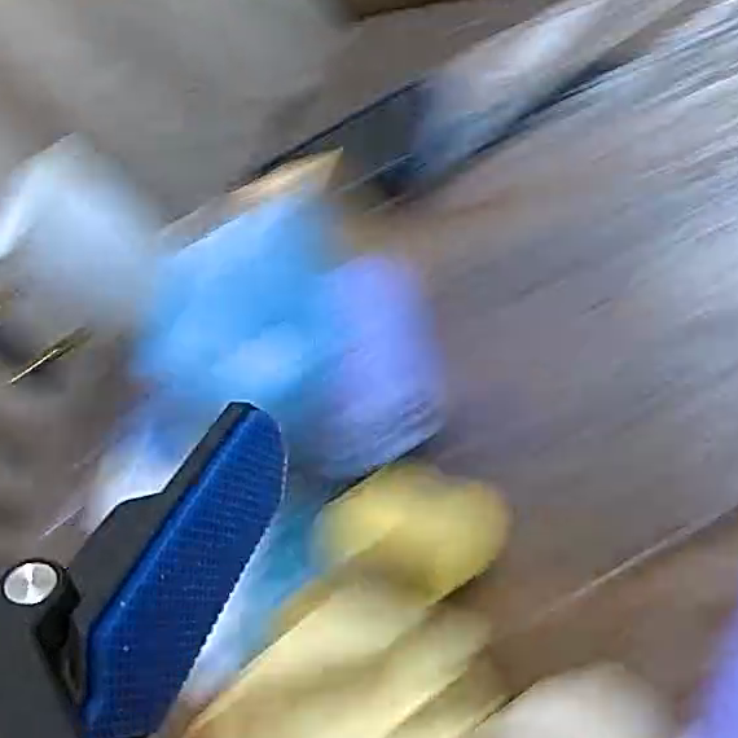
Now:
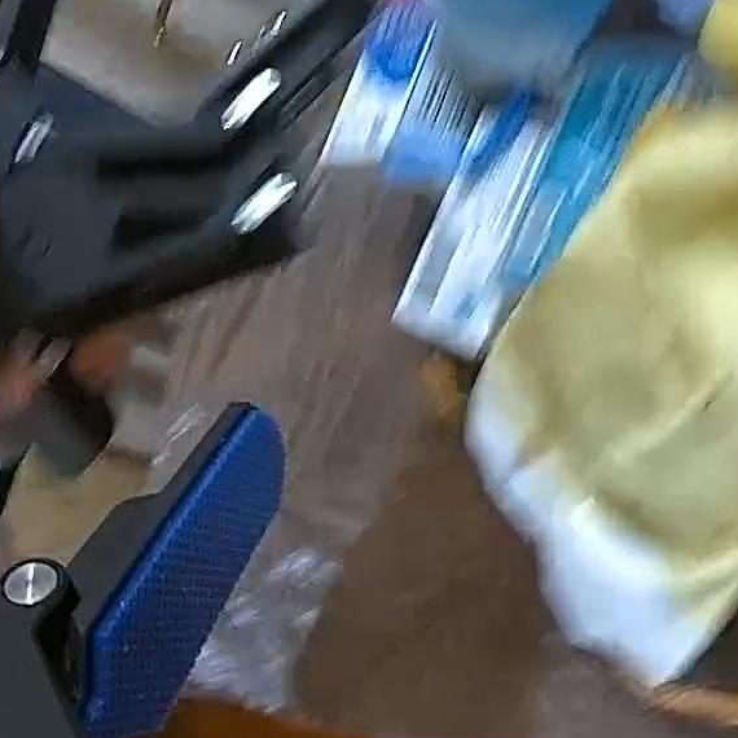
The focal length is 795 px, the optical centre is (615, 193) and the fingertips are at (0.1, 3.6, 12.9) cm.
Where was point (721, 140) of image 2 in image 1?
[326, 629]
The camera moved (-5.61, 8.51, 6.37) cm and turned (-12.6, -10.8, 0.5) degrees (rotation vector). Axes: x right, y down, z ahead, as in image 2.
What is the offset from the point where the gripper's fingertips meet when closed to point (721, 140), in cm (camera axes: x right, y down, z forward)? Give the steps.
Same point in image 1: (326, 629)
Lens distortion: too large to triangulate
Estimated depth ≈ 16.1 cm
Right of the camera = (x - centre x) * depth / focal length = (721 - 615) * 16.1 / 795 = 2.1 cm
Down from the camera = (y - centre y) * depth / focal length = (140 - 193) * 16.1 / 795 = -1.1 cm
Offset = (right, down, depth) - fingertips = (2.1, -1.1, 16.1) - (0.1, 3.6, 12.9) = (2.0, -4.7, 3.2) cm
Between the fingers? no
